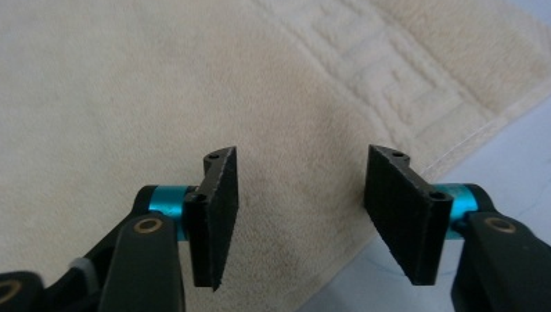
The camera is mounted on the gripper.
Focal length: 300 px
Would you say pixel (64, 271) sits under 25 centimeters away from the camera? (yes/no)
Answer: Yes.
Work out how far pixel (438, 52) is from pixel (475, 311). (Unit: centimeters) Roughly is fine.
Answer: 11 centimeters.
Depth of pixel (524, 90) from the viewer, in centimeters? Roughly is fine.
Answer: 13 centimeters.
